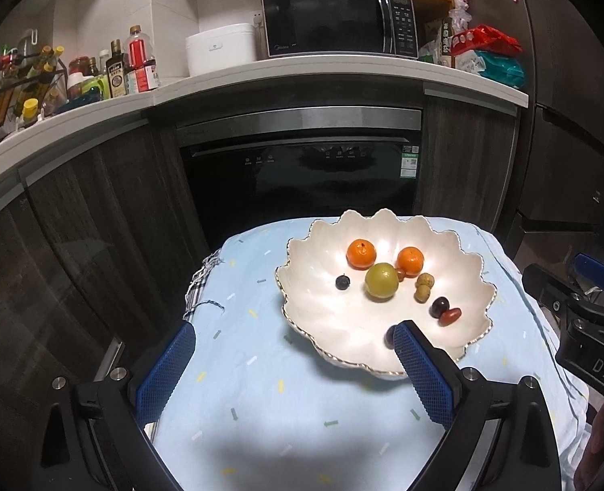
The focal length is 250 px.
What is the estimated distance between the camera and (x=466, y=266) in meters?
0.300

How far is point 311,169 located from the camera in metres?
0.563

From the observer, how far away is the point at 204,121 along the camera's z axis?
48.7 cm

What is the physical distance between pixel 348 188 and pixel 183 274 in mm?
492

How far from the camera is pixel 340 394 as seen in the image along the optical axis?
22.8 cm

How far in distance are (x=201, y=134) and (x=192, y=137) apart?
0.084 feet

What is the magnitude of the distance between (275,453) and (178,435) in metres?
0.108

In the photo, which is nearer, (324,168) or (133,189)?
(133,189)

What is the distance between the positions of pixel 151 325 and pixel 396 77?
762mm

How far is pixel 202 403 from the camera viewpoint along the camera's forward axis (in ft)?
0.714

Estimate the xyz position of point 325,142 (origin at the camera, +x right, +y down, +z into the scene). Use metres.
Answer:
(0.053, -0.233, 0.521)

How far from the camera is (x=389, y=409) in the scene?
0.206 m

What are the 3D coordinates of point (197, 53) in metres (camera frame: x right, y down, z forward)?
(-0.317, -0.601, 0.539)

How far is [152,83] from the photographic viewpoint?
0.464 m

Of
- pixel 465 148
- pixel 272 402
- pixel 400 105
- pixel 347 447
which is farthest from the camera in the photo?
pixel 465 148

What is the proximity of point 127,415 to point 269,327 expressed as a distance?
271mm

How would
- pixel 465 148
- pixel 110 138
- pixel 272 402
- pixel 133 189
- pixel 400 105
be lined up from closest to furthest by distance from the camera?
1. pixel 272 402
2. pixel 110 138
3. pixel 133 189
4. pixel 400 105
5. pixel 465 148

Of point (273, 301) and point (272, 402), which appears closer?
point (272, 402)

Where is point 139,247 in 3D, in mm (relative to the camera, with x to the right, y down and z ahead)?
(-340, 3, 434)

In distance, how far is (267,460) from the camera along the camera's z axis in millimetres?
169

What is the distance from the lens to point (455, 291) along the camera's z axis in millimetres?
301

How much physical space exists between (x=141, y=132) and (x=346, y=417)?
2.063 ft

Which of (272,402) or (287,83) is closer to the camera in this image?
(272,402)
